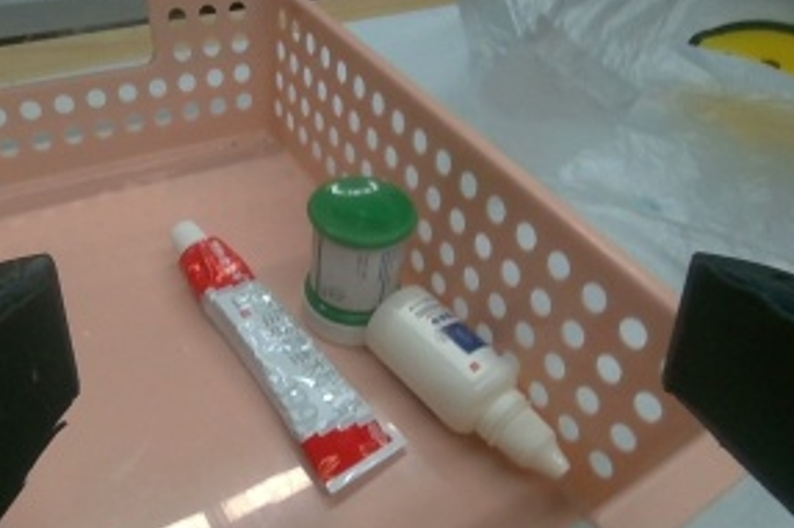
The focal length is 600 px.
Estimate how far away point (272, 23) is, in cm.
29.8
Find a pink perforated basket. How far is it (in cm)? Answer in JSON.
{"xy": [529, 258], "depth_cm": 19.2}
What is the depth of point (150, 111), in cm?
30.4
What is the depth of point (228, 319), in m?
0.228
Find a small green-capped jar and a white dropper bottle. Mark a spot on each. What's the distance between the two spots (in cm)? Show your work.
Small green-capped jar: pixel (358, 250), depth ~ 20.7 cm
White dropper bottle: pixel (460, 377), depth ~ 20.0 cm
Gap across the image ~ 5.5 cm
Depth gap = 20.7 - 20.0 = 0.7 cm
Straight-line distance = sqrt(gap across the image**2 + depth gap**2) = sqrt(5.5**2 + 0.7**2) = 5.5 cm
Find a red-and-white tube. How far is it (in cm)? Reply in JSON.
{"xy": [289, 355], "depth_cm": 22.1}
